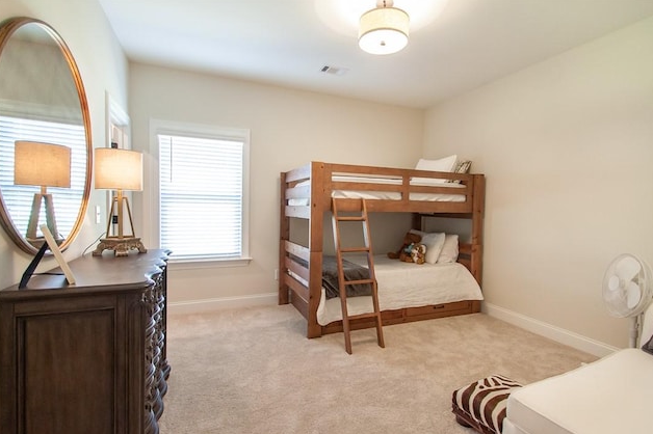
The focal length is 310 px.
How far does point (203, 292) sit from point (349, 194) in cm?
203

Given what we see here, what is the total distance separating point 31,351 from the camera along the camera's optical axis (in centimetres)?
120

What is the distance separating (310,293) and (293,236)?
3.89 ft

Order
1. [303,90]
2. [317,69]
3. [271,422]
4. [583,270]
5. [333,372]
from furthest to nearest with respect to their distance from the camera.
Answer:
[303,90], [317,69], [583,270], [333,372], [271,422]

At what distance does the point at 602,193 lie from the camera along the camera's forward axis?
2.62m

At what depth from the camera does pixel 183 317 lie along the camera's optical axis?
339 centimetres

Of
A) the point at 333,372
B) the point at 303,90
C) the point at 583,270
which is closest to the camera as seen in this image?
the point at 333,372

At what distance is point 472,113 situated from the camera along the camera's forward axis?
152 inches

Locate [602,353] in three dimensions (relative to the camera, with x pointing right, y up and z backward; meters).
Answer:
(2.29, -1.13, -2.59)

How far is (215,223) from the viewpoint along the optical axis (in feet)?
11.9

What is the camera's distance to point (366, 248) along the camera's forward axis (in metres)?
2.97

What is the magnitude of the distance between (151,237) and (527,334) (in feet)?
13.0

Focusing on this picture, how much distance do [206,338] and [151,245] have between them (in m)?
1.25

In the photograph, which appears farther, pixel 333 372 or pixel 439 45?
pixel 439 45

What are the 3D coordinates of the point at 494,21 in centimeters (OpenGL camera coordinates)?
(129, 151, -241)

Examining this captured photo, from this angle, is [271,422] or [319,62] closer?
[271,422]

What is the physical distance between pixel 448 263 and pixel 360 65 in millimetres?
2398

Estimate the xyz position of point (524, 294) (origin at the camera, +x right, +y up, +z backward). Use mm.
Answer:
(2051, -803, -3235)

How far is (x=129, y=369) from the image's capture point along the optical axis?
4.28ft

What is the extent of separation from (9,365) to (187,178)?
8.45ft

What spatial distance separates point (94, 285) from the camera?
1.26 metres

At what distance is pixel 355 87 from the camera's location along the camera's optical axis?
386 cm

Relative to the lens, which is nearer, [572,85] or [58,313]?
[58,313]
